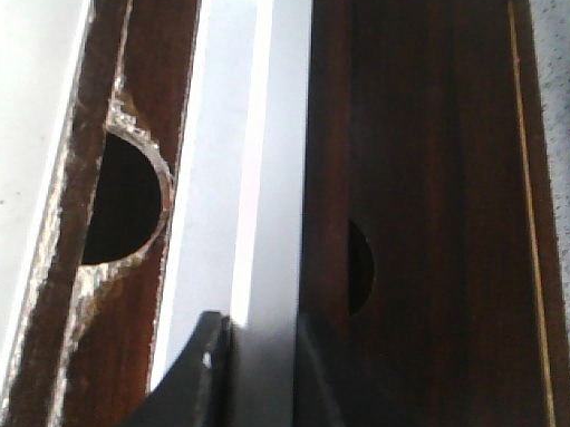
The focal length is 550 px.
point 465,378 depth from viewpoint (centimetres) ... 21
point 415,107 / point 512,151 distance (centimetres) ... 5
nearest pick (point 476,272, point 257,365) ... point 257,365
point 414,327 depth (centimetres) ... 20
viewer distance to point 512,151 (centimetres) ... 25
